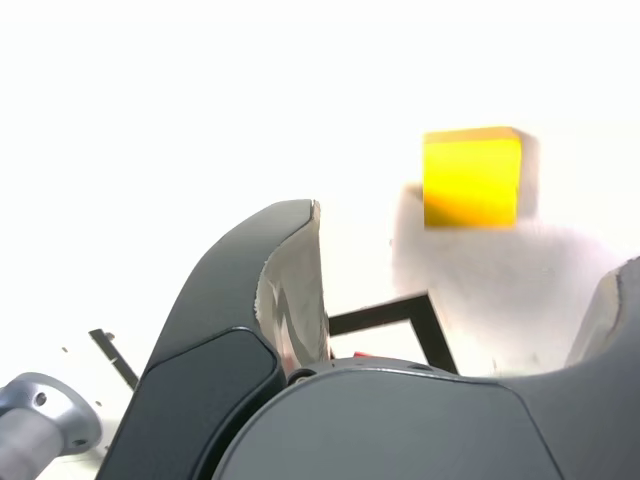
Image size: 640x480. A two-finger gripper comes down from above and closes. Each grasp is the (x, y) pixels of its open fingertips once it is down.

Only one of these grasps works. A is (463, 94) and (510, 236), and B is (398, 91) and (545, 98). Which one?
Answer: A

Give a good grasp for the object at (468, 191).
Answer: [[401, 177], [534, 170]]

